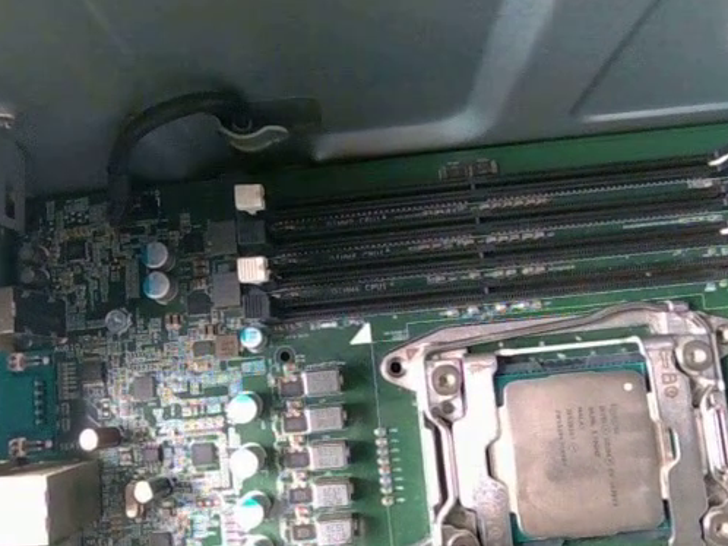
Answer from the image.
Input: Okay, the spot at x=434, y=10 versus the cpu cover located at x=715, y=454: which one's closer to the camera? Reply in plain English.
Output: Between the spot at x=434, y=10 and the cpu cover located at x=715, y=454, the one more in the foreground is the spot at x=434, y=10.
Input: Find the distance between the spot at x=488, y=394 and the camera. Reply in plain English.
Output: The picture puts the spot at x=488, y=394 at a depth of 15.9cm.
Input: Tell me the distance from the camera to the spot at x=62, y=193. Reply in plain English.
Output: The range from the camera to the spot at x=62, y=193 is 17.8cm.
Input: Can you estimate how far the spot at x=208, y=386 is from the cpu cover located at x=715, y=454? Reply in plain English.
Output: In the real scene, the cpu cover located at x=715, y=454 and the spot at x=208, y=386 are separated by 14.3cm, point to point.
